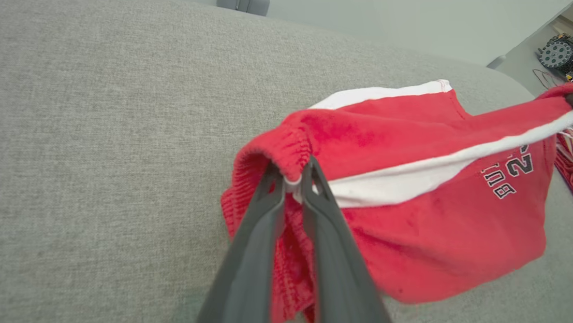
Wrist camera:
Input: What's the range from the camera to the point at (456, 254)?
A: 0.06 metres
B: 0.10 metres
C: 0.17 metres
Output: C
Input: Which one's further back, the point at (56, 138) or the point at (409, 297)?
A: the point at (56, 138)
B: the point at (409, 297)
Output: B
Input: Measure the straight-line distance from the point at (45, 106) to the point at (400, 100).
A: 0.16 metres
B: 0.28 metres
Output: B
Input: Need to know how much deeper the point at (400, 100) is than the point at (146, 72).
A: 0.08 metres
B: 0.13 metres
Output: A
